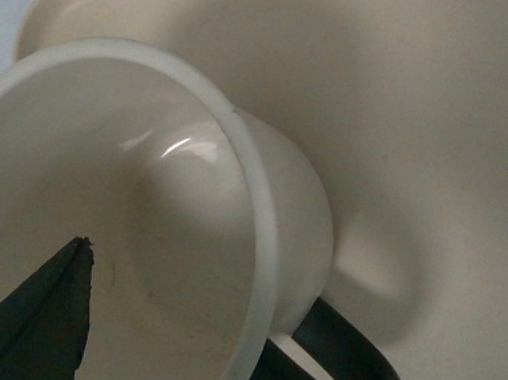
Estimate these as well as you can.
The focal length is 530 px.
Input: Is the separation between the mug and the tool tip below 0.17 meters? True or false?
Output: True.
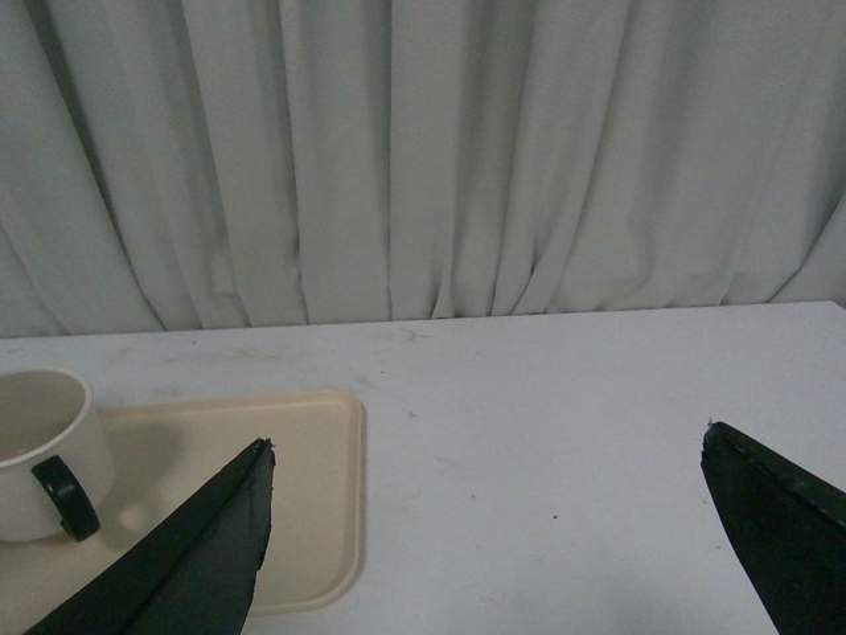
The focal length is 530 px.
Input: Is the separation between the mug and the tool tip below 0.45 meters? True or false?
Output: True.
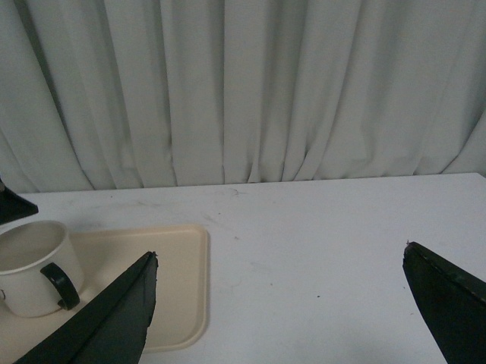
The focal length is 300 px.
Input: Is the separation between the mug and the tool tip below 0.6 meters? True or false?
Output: True.
